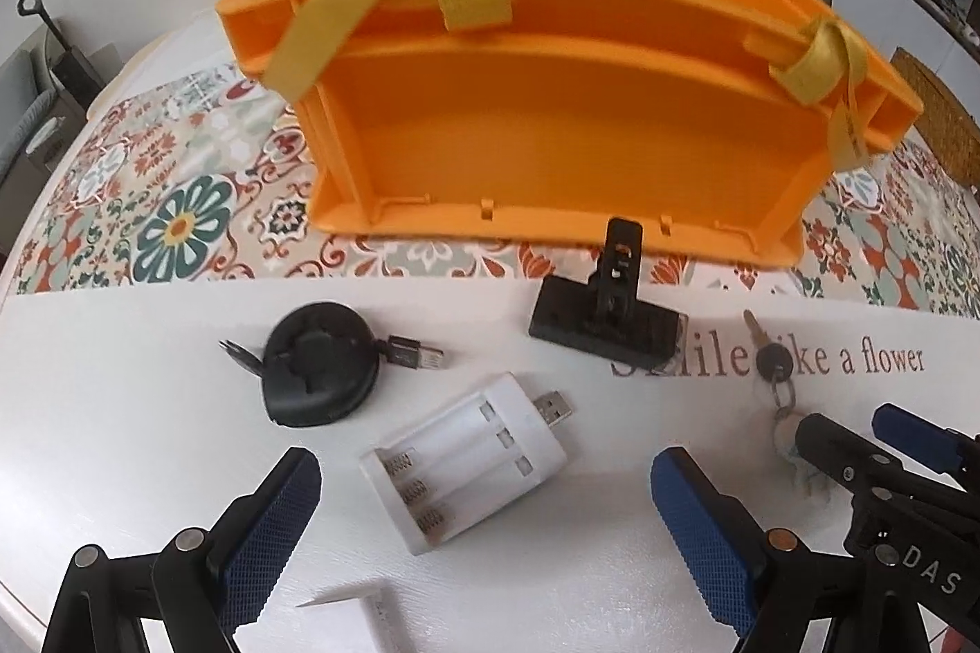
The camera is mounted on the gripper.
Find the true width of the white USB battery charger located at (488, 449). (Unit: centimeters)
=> 4.9 centimeters
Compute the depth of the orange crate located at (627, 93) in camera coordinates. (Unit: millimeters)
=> 137 millimeters
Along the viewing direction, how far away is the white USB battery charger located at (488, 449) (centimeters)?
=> 17.5 centimeters
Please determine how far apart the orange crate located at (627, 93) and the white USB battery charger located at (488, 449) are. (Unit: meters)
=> 0.155 meters
